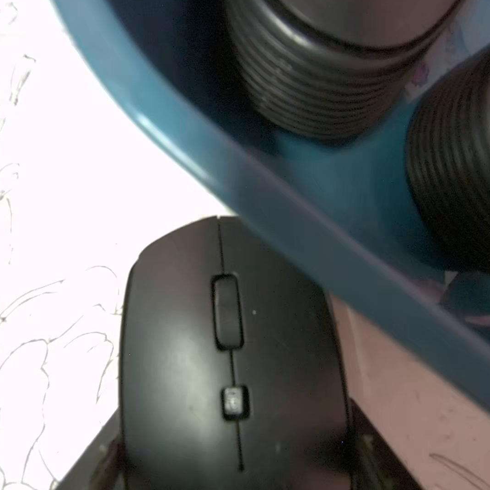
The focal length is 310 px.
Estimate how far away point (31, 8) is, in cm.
10.1
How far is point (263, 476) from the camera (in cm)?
6.6
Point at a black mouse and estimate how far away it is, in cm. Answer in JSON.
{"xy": [234, 400], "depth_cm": 6.9}
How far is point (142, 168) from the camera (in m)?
0.100
